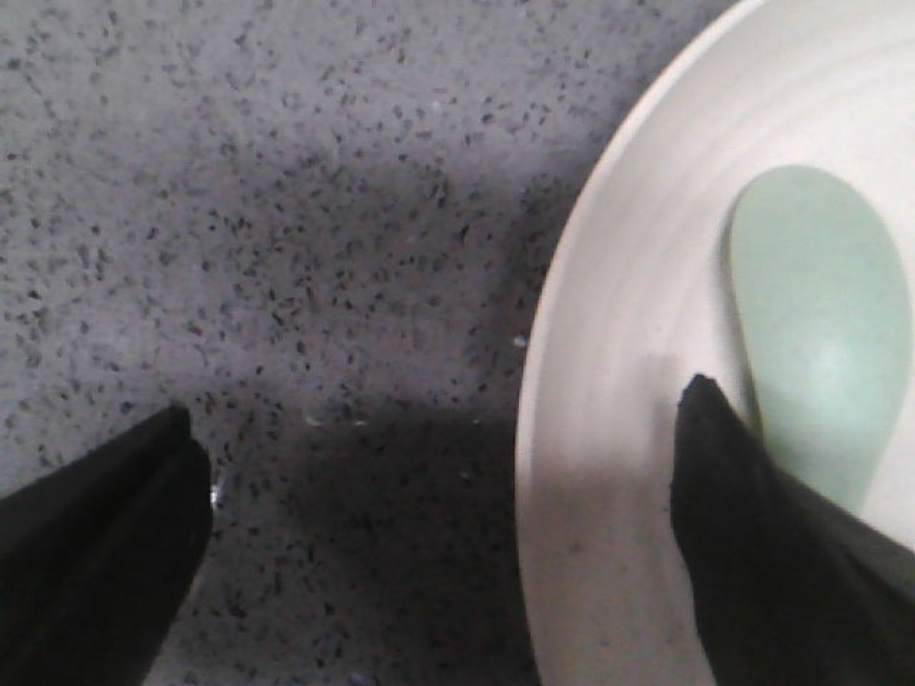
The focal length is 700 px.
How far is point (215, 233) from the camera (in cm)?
14.8
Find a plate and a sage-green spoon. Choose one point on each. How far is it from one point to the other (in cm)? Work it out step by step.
Plate: pixel (789, 82), depth ≈ 14.4 cm
Sage-green spoon: pixel (821, 293), depth ≈ 13.2 cm
Gap in the image plane ≈ 4.3 cm
Depth gap = 14.4 - 13.2 = 1.2 cm
Straight-line distance = √(gap in the image plane² + depth gap²) = √(4.3² + 1.2²) = 4.5 cm
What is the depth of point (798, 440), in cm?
13.2
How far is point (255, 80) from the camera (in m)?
0.153
